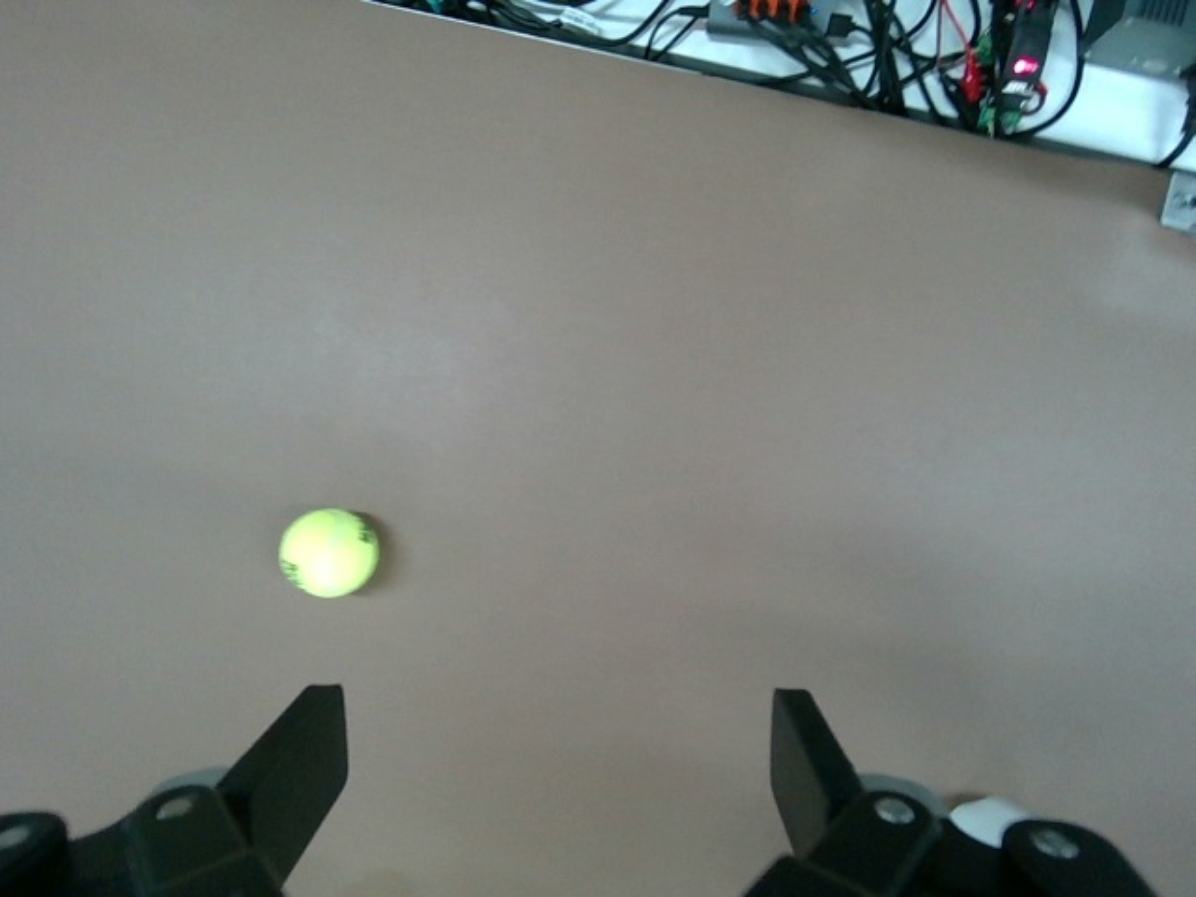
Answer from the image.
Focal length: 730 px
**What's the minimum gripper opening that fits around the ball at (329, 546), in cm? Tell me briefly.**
The ball at (329, 546) measures 6.7 centimetres across.

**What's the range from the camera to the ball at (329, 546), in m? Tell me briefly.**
In this image, the depth of the ball at (329, 546) is roughly 0.546 metres.

